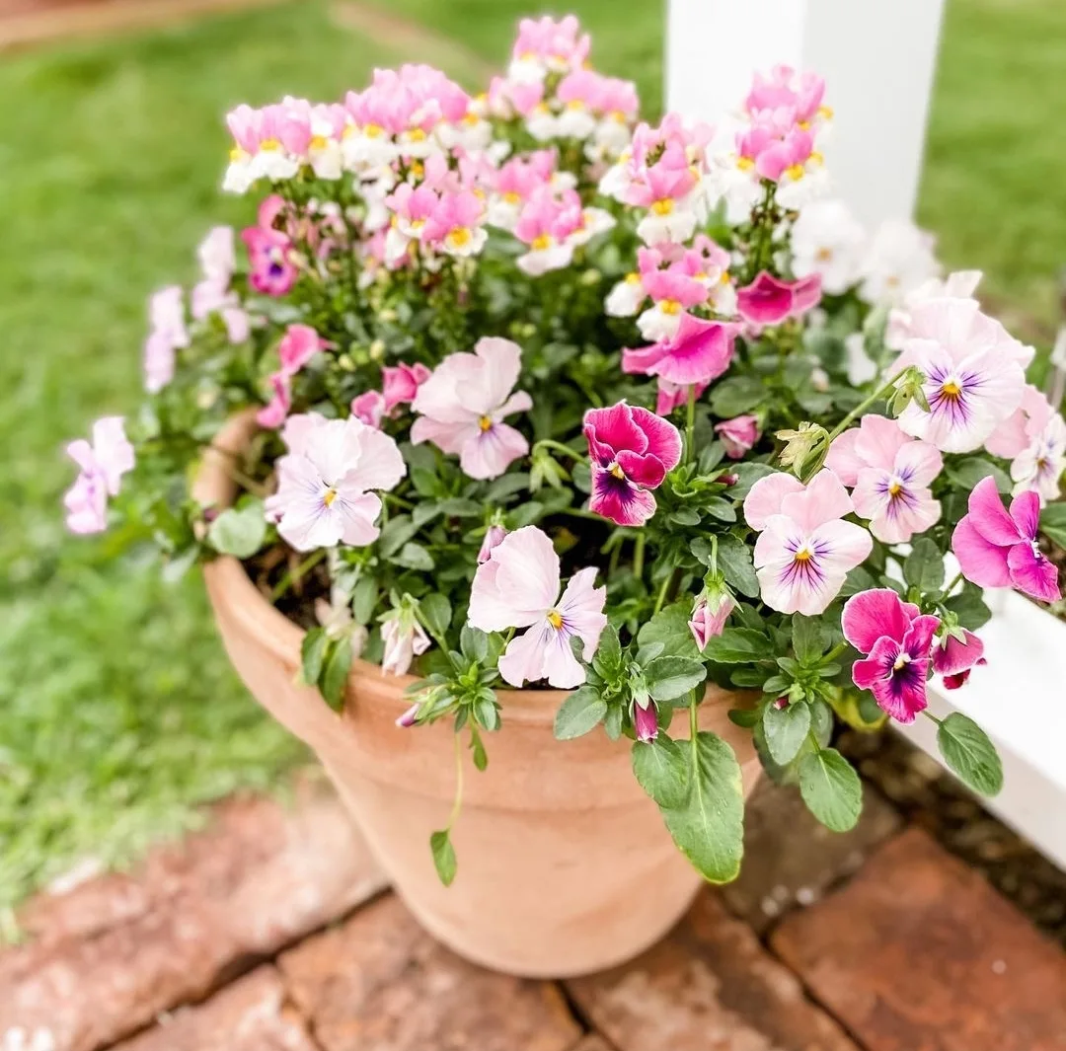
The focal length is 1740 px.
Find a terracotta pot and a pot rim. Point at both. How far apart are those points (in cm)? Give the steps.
Terracotta pot: pixel (516, 814), depth ≈ 75.8 cm
Pot rim: pixel (290, 631), depth ≈ 74.9 cm
Gap across the image ≈ 12.6 cm
Depth gap = 75.8 − 74.9 = 0.9 cm
Total distance = √(gap across the image² + depth gap²) = √(12.6² + 0.9²) = 12.6 cm
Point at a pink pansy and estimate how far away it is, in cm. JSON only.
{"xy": [536, 609], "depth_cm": 64.4}
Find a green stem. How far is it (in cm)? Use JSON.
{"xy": [863, 409], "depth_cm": 66.2}
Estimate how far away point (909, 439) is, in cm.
65.0
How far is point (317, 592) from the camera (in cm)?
82.9
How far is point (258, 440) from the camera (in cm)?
87.6
